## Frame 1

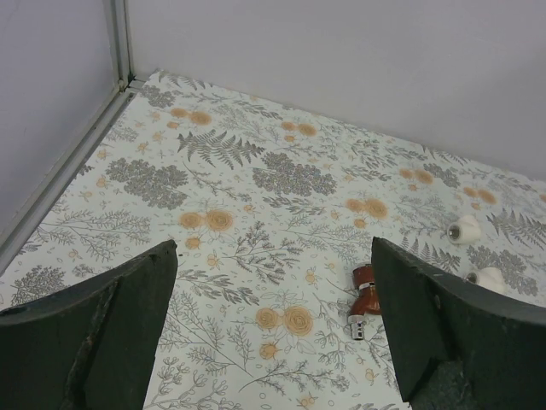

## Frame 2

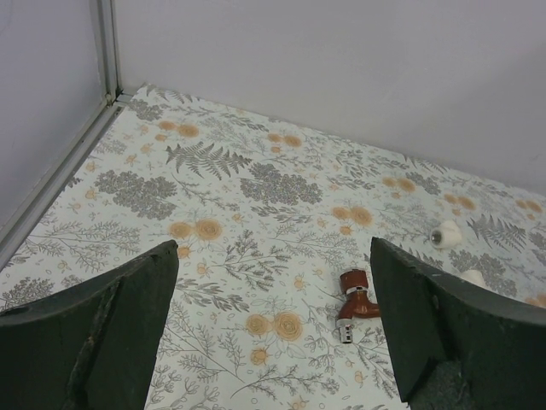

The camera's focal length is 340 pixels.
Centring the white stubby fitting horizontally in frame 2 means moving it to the left.
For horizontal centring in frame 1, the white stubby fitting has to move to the left.
